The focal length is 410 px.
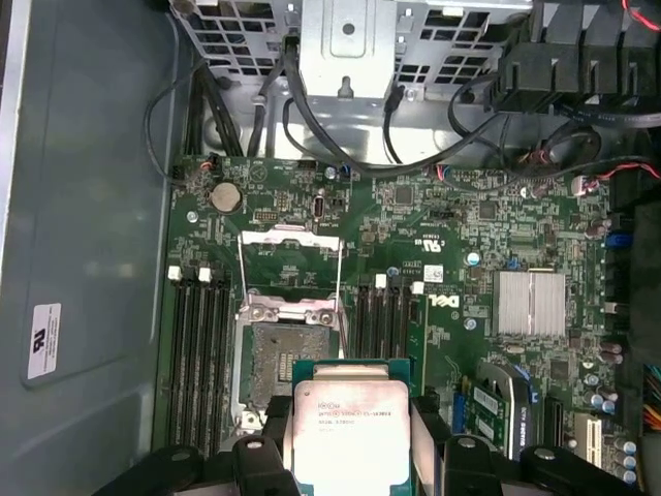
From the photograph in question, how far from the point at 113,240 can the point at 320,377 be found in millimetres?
142

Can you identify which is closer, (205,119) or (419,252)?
(419,252)

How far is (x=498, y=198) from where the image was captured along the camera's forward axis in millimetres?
283

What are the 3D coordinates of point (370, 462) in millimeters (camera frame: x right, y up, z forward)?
(16, -78, 152)

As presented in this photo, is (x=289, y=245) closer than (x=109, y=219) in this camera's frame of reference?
No

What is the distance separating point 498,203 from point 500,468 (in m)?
0.212

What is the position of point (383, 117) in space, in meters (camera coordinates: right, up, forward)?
(0.041, 0.099, 0.301)

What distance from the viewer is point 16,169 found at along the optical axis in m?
0.140

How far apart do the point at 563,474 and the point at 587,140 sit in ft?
0.828

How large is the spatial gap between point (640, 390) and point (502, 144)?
0.179 m

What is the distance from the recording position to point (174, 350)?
27.6 centimetres

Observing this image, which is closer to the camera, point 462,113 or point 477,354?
point 477,354

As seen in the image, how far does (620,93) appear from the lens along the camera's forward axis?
211 mm

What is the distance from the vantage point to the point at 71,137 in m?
0.176

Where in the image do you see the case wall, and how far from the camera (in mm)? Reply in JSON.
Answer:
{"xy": [92, 206], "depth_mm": 197}

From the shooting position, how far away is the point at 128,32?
8.79 inches

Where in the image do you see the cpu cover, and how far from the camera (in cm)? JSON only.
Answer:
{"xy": [288, 239], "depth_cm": 27.3}

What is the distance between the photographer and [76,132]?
0.179 meters

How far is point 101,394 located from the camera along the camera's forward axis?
21.8 cm
